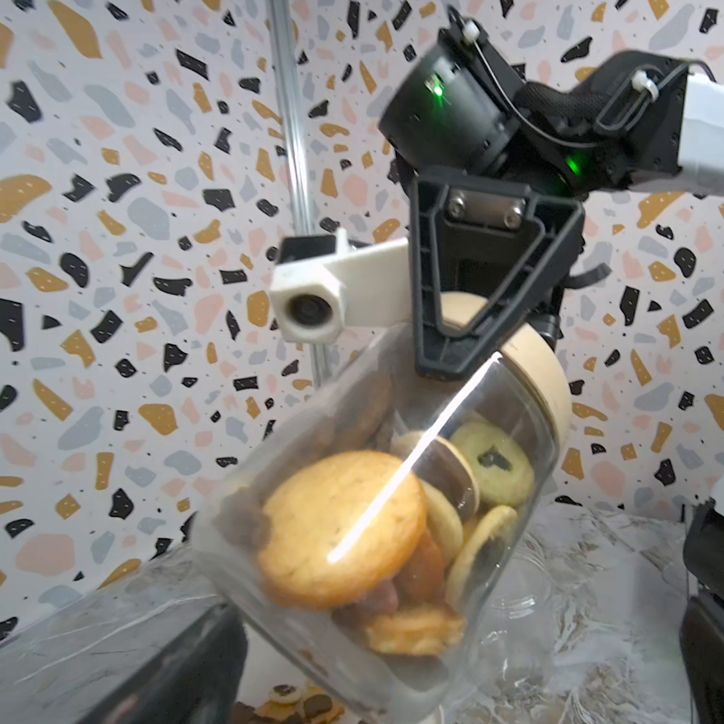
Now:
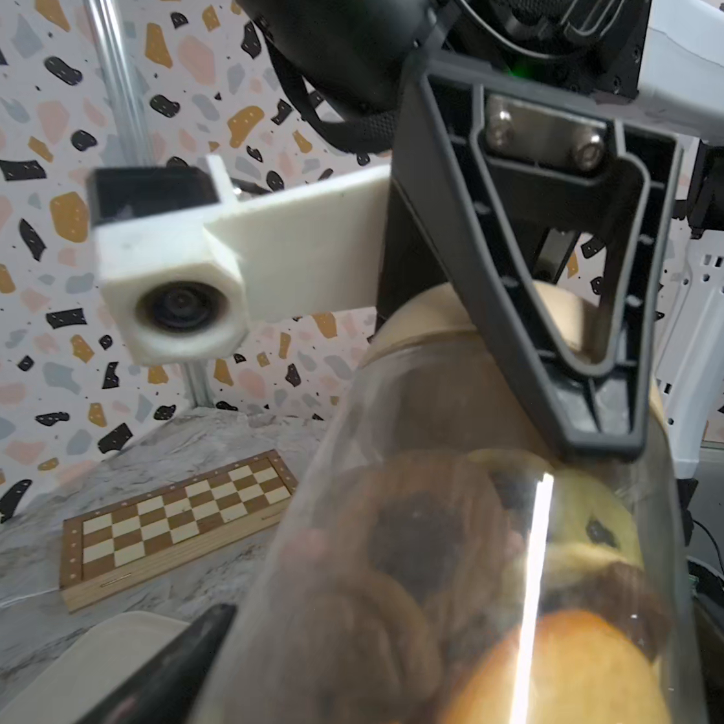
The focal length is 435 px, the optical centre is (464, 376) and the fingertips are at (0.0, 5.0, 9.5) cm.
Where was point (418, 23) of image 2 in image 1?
[488, 132]
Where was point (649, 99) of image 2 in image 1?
[695, 172]
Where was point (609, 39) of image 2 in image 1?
[638, 130]
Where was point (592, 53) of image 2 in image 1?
[622, 141]
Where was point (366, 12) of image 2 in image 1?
[451, 129]
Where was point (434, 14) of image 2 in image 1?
[502, 125]
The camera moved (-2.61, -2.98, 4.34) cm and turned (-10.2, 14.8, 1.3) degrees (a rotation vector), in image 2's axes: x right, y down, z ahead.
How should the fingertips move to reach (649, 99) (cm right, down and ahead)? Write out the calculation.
In image 1: (695, 172)
Lens distortion: small
Without the rotation = (695, 172) rotated by (10.2, -14.8, -1.3) degrees = (576, 90)
Disparity in x = 576 − 649 = -73 px
Pixels from centre = 576 − 464 = 112 px
Depth = (focal length × move right − pixels from centre × move ahead) ÷ disparity = (435 × (-2.61) − 112 × 4.34) ÷ (-73) = (-1135.35 − 486.08) ÷ (-73) = -1621.43 ÷ (-73) = 22.2 cm
Right of the camera ≈ 9.5 cm
Down from the camera ≈ -13.2 cm
Offset = (right, down, depth) − fingertips = (9.5, -13.2, 22.2) − (0.0, 5.0, 9.5) = (9.5, -18.2, 12.7) cm
If I closed now, would that point be between the fingertips? no
